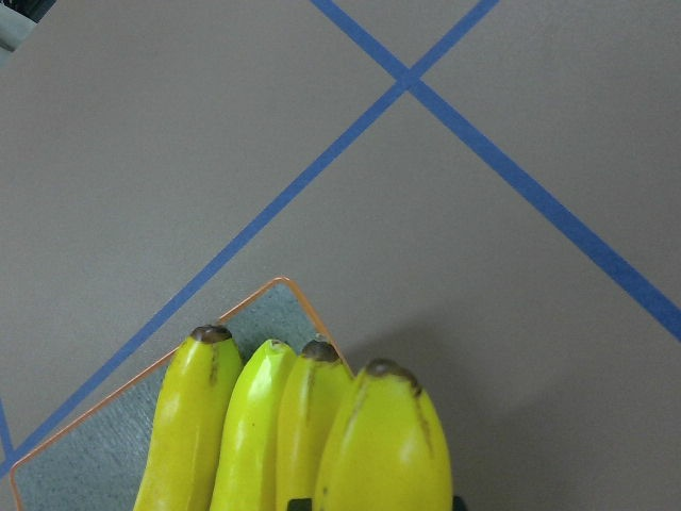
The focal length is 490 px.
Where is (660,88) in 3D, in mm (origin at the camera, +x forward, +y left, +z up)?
(240, -157, 83)

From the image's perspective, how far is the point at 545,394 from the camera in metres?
0.230

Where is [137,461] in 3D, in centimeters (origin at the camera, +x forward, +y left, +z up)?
(26.3, 10.8, -10.9)

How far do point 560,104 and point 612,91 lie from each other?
25mm

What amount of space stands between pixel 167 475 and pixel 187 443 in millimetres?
14

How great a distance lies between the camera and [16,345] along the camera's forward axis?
1.352 feet

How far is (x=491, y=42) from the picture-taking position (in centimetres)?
28.7

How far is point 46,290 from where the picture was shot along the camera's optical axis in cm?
41.2

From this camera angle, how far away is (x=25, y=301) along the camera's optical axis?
422 mm

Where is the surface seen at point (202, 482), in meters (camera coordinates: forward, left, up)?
(0.200, 0.056, -0.091)

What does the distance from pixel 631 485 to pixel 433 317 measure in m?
0.112

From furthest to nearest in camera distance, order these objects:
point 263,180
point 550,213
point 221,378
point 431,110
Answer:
point 263,180 → point 431,110 → point 550,213 → point 221,378

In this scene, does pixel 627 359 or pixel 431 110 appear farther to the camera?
pixel 431 110

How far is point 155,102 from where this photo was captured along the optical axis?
41.0 cm

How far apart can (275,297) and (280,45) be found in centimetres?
21.9

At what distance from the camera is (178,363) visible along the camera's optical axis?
0.221 metres

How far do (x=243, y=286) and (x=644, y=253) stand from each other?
0.226 metres

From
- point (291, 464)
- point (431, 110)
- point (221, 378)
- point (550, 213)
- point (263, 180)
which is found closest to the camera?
point (291, 464)

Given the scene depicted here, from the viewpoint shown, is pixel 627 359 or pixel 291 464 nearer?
pixel 291 464

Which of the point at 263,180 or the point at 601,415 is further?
the point at 263,180

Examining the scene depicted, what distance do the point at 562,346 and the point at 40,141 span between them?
0.485m

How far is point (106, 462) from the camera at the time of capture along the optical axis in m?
0.268

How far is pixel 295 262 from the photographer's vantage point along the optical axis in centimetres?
31.0
